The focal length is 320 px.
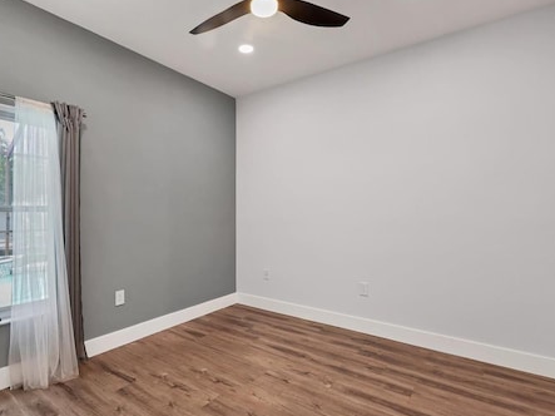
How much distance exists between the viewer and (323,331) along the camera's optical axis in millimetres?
3276

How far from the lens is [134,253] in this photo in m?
2.95

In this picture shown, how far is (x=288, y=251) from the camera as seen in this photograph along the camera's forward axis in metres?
3.78

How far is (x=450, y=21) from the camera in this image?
108 inches

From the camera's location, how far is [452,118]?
290cm

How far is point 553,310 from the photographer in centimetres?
250

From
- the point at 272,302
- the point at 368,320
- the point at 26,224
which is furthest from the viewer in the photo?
the point at 272,302

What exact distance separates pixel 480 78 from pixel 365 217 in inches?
58.1

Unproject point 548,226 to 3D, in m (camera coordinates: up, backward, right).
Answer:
(-0.14, -2.54, 2.00)

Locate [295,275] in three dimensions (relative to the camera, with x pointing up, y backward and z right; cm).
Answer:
(-79, -373, 19)

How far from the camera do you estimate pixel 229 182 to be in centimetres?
415

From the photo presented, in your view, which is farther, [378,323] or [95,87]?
[378,323]

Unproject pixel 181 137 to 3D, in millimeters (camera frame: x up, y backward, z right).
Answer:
(772, -3463, -1074)

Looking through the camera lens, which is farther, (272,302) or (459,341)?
(272,302)

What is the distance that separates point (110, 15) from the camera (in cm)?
244

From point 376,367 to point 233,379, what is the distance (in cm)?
113

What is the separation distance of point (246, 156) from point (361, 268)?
2.01 meters

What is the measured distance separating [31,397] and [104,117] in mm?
2208

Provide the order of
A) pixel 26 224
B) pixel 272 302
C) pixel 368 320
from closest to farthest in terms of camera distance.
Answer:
1. pixel 26 224
2. pixel 368 320
3. pixel 272 302

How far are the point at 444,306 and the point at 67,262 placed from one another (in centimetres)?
316

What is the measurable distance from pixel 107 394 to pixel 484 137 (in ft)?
11.3

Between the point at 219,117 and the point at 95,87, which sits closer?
the point at 95,87

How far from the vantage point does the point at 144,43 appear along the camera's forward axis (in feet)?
9.31
